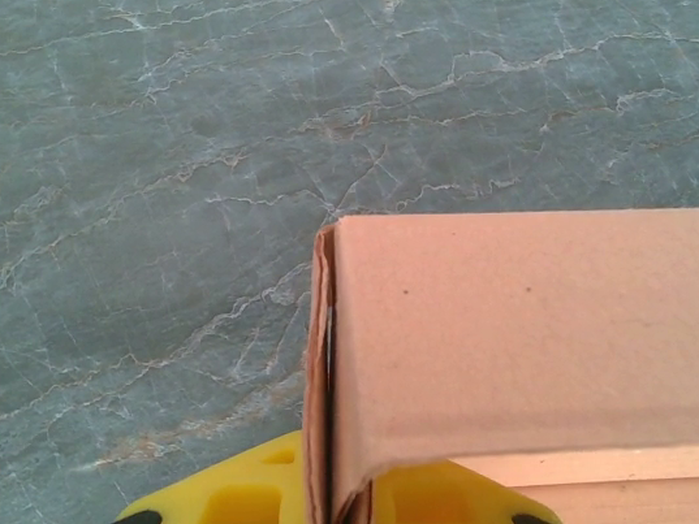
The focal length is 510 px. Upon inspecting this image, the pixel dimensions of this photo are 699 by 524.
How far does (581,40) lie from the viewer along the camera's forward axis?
0.976 ft

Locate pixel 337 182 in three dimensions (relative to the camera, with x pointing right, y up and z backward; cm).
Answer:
(-0.6, 3.8, -24.3)

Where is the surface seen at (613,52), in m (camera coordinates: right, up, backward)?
(0.151, 0.120, -0.298)

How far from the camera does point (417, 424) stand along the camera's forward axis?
0.071 m

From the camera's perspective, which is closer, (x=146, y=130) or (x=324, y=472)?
(x=324, y=472)

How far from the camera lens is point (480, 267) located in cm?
9.2

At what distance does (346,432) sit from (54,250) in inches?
7.48

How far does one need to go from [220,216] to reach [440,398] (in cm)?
17.5

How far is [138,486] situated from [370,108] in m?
0.200

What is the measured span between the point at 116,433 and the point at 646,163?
0.284 meters

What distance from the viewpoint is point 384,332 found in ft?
0.267

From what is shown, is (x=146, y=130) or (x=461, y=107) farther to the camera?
(x=461, y=107)

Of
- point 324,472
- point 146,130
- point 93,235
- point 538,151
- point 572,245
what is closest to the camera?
point 324,472

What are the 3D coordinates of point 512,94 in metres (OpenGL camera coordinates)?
(0.087, 0.090, -0.277)

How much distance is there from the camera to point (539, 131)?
271mm

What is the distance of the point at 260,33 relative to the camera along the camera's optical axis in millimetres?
268

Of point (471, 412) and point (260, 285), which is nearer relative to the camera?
point (471, 412)

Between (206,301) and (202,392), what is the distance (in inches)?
1.49

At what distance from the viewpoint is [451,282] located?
89 millimetres

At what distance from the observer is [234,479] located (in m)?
0.071

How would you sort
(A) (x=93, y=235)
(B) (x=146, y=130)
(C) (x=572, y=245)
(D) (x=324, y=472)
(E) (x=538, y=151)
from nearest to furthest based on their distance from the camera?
(D) (x=324, y=472)
(C) (x=572, y=245)
(A) (x=93, y=235)
(B) (x=146, y=130)
(E) (x=538, y=151)

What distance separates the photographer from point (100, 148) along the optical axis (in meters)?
0.232

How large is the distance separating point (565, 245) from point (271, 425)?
14.5cm
